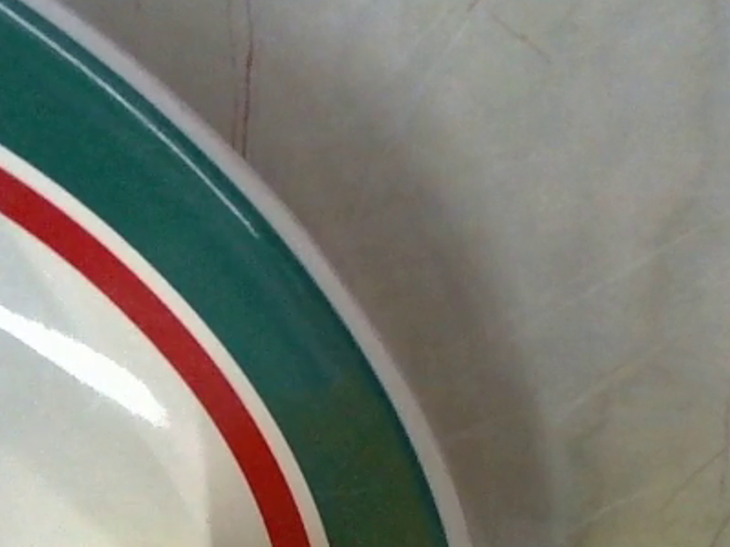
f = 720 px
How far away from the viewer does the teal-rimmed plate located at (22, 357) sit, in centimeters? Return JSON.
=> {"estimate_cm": 8.1}
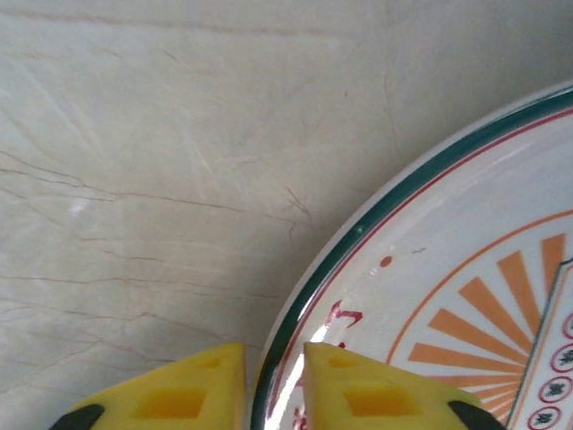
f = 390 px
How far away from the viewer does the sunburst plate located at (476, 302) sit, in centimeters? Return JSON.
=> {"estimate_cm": 11.1}
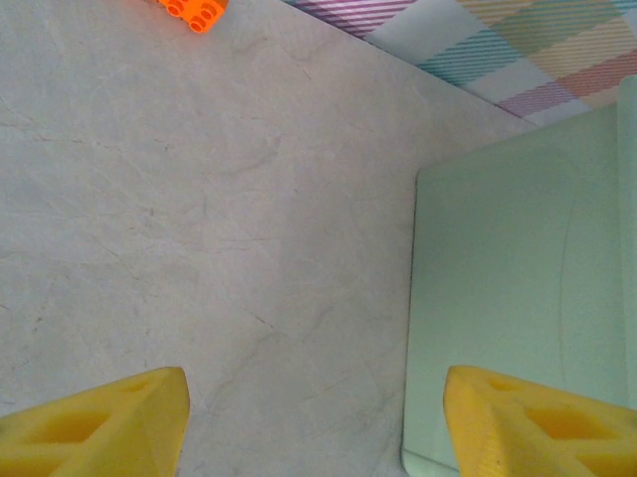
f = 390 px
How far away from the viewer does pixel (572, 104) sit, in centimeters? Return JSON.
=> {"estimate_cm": 56.8}
